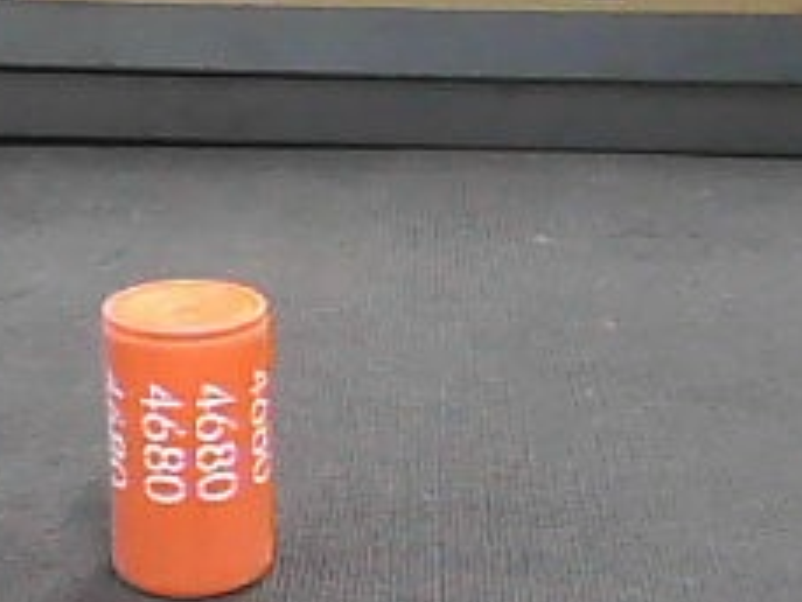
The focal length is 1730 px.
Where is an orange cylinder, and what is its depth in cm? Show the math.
Position in the image: (187, 337)
Edge pixels: (186, 280), (194, 595)
Size in the image = √((194 - 186)² + (595 - 280)²) = 315 px
Physical size ≈ 8.6 cm
Distance = focal length × physical size / size in the image = 1730 × 8.6 / 315 = 47.2 cm
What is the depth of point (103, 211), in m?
0.832
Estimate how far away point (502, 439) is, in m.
0.565
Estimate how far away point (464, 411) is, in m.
0.589
